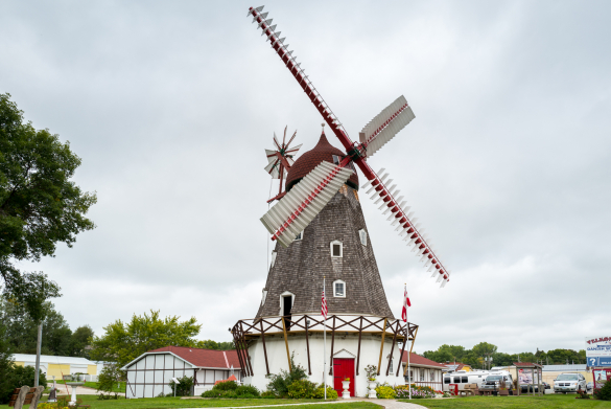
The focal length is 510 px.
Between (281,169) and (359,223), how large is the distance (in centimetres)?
677

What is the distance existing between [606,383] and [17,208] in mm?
29555

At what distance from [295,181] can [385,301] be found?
8.76 metres

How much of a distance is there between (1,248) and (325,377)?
14424 millimetres

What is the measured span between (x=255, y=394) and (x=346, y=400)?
550 centimetres

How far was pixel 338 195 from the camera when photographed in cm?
2993

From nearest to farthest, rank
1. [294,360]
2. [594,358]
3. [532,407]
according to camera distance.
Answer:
[532,407]
[294,360]
[594,358]

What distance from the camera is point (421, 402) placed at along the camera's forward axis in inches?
764

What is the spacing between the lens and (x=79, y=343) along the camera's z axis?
79.6m

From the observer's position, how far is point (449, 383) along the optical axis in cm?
4295

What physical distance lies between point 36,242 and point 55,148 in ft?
13.0

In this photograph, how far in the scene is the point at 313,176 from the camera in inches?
1029

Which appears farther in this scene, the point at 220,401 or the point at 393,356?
the point at 393,356

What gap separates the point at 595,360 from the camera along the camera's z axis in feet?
104

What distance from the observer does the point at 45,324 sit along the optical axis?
76.8 metres

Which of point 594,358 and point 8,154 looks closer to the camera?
point 8,154

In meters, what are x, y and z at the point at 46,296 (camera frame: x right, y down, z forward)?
(-10.79, 3.83, 21.20)

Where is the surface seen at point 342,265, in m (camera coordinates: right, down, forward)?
(2.01, 3.33, 27.94)

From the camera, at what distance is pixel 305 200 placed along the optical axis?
25.2m

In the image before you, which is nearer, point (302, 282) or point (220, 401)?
point (220, 401)

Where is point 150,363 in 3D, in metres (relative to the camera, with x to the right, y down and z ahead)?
(-11.18, 11.50, 36.77)

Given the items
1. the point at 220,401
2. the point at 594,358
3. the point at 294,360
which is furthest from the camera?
the point at 594,358

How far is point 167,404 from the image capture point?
19900 mm
